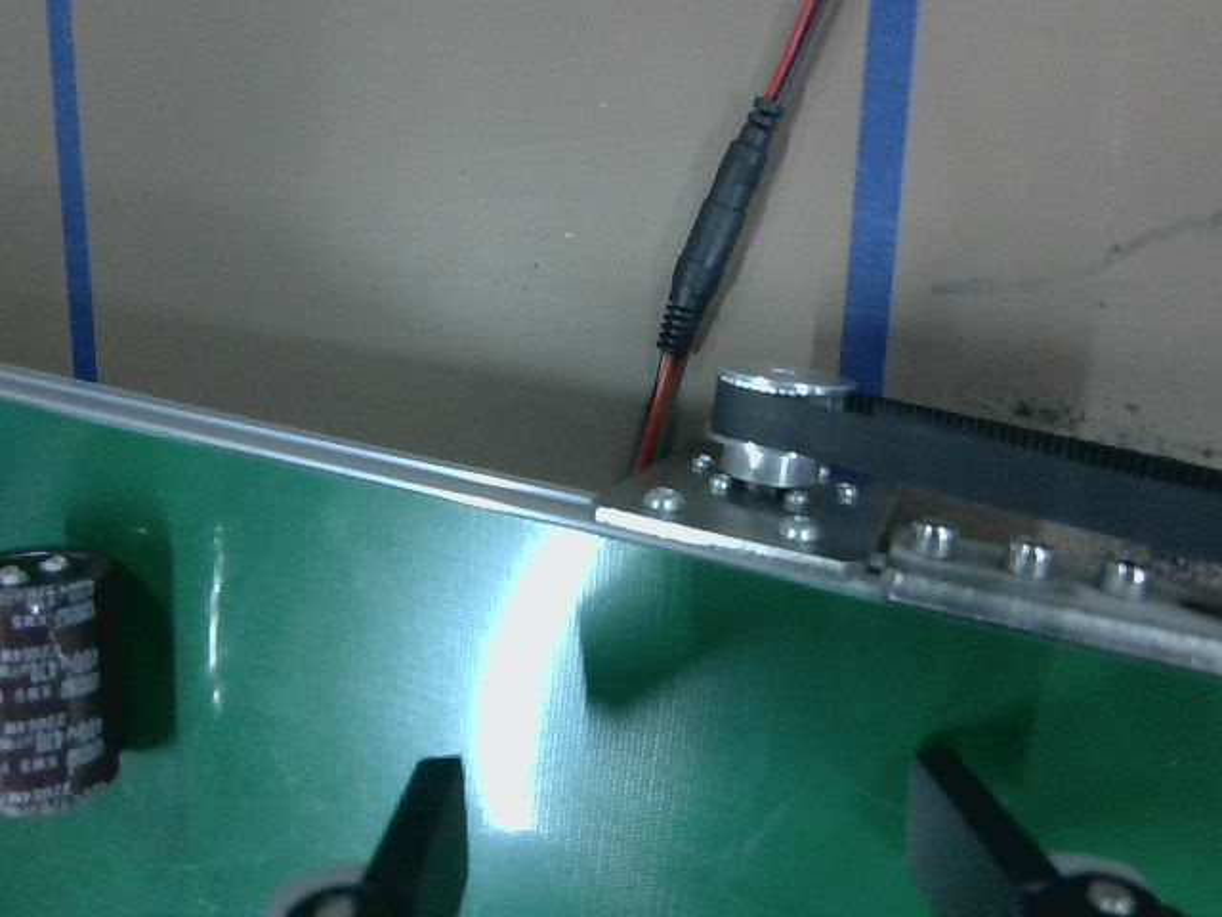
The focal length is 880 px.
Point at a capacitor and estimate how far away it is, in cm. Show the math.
Pixel: (56, 681)
Edges: (61, 549), (61, 810)
Size in the image = 810 − 549 = 261 px
Real size ≈ 5.7 cm
Depth = focal length × real size ÷ size in the image = 880 × 5.7 ÷ 261 = 19.2 cm
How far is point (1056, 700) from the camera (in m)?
0.133
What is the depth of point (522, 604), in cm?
16.4
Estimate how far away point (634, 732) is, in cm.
16.0
